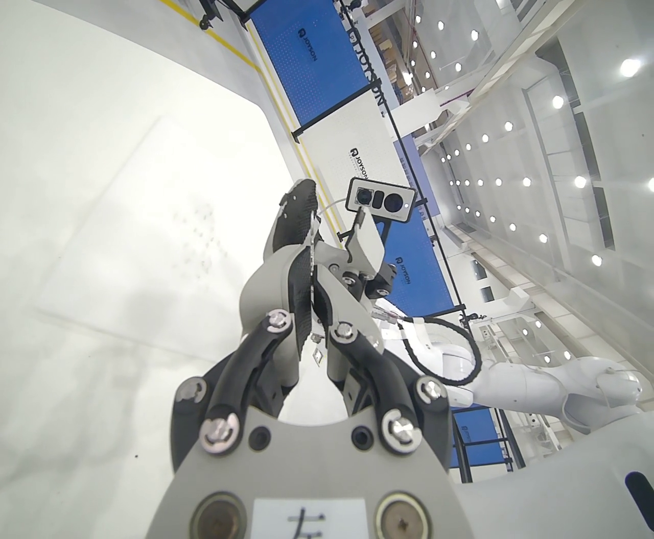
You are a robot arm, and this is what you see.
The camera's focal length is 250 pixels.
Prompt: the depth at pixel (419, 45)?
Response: Roughly 7.06 m from the viewpoint.

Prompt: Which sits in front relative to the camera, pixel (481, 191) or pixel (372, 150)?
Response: The nearer one is pixel (372, 150).

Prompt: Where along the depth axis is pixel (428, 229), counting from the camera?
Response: About 2.87 m.

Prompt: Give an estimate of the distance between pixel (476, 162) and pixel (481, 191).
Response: ~0.93 m

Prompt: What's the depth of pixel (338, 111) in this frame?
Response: Looks like 2.74 m.

